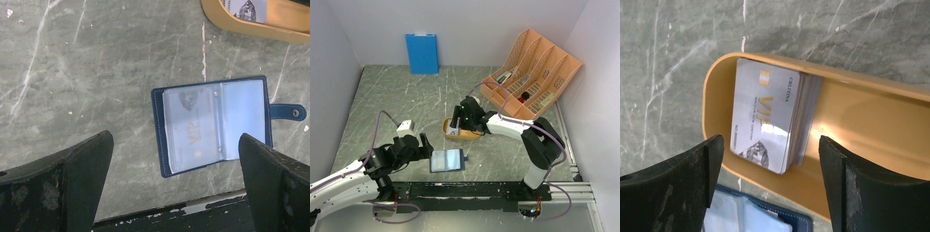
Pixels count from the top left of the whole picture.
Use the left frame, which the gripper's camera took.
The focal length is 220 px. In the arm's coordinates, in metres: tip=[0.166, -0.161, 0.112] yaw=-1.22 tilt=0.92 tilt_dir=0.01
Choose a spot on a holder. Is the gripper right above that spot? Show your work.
Holder: pixel (213, 124)
Spot straight below the gripper: (140, 120)
Gap right in the image ≈ 0.086 m
Gap up in the image ≈ -0.005 m
Image right, in the arm's axes = (cos(yaw), sin(yaw)) = (cos(-1.22), sin(-1.22)) = (0.344, -0.939)
Image up, in the arm's axes = (-sin(yaw), cos(yaw)) = (0.939, 0.344)
Move = gap right × image right + gap up × image up = 0.086 × (0.344, -0.939) + (-0.005) × (0.939, 0.344) = (0.025, -0.082) m
Goal = tip + move = (0.166, -0.161) + (0.025, -0.082) = (0.191, -0.243) m
Distance to move = √(0.025² + (-0.082)²) = 0.086 m
Lined up (within 0.02 m)? 0.086 ≥ 0.02, so no
